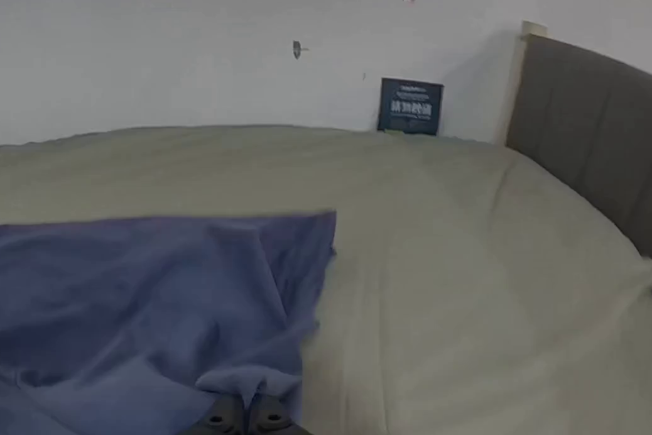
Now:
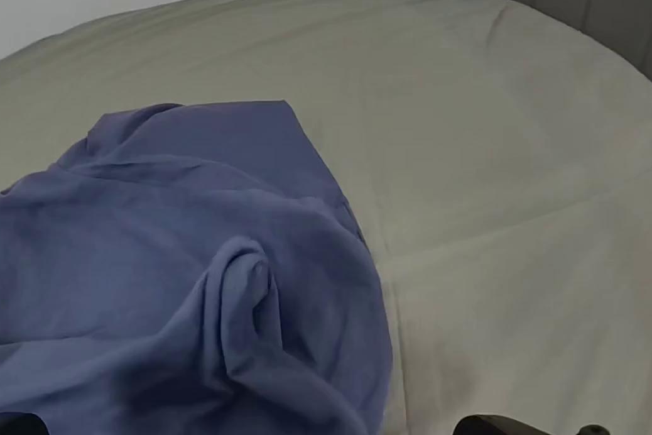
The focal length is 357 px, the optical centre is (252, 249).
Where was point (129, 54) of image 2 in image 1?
[169, 193]
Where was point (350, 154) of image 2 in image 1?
[368, 356]
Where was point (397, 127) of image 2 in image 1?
[407, 327]
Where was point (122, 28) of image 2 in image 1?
[160, 152]
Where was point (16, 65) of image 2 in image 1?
[52, 161]
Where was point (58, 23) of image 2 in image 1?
[94, 120]
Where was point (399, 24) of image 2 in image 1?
[415, 195]
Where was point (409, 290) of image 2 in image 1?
out of view
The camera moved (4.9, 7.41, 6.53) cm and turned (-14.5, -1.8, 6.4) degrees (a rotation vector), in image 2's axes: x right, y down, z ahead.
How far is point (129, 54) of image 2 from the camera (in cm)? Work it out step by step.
Match in image 1: (169, 193)
Lens distortion: too large to triangulate
Depth ≈ 45.3 cm
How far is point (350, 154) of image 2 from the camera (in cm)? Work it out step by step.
Match in image 1: (368, 356)
Lens distortion: too large to triangulate
Depth ≈ 24.9 cm
